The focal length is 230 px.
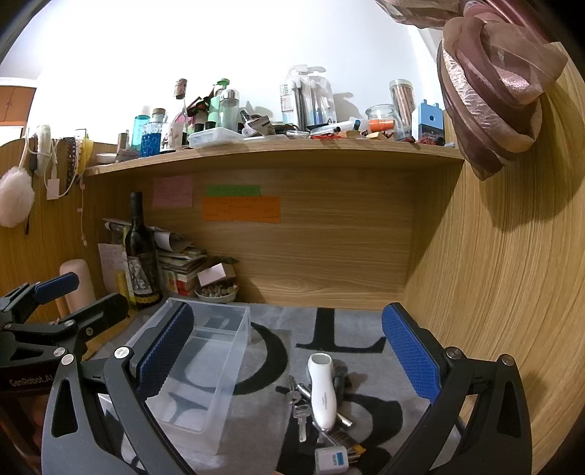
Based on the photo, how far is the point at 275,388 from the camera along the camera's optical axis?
0.944 ft

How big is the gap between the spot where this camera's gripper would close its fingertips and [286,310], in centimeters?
40.3

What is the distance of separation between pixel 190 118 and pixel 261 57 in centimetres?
26.1

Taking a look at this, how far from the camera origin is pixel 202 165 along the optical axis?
1.334 feet

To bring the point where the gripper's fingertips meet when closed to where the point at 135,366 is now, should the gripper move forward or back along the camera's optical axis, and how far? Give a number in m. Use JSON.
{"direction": "back", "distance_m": 0.072}

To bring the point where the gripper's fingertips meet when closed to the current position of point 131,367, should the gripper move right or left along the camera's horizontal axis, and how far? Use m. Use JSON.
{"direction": "left", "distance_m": 0.056}

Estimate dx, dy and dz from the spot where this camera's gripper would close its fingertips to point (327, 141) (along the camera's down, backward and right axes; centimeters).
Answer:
(-17.0, -14.6, 5.4)

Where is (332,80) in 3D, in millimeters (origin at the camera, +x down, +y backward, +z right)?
(-407, -451, 116)

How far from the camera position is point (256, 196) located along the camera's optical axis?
533 millimetres

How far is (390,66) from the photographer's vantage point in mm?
410

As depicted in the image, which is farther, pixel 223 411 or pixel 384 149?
pixel 384 149

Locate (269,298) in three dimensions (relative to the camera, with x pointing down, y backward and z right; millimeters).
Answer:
(147, -580, -44)

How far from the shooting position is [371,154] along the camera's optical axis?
304mm

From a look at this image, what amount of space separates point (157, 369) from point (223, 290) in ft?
1.514

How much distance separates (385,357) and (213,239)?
49.1 cm

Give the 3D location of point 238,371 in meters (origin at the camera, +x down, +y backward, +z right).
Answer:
(0.206, -0.312, -0.077)

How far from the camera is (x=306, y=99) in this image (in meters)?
0.422

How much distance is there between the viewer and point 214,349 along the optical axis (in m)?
0.367

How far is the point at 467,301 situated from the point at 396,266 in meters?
0.275

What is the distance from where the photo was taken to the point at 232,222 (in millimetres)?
558

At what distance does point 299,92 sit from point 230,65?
26.3 cm

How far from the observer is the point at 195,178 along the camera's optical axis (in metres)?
0.550

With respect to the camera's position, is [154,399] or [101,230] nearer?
[154,399]

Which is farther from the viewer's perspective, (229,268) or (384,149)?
(229,268)

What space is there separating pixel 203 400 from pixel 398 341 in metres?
0.294

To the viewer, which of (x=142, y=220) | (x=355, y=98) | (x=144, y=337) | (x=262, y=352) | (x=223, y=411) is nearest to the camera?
(x=144, y=337)

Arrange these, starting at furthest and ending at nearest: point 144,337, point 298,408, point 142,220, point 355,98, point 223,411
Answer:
point 355,98 → point 142,220 → point 298,408 → point 223,411 → point 144,337
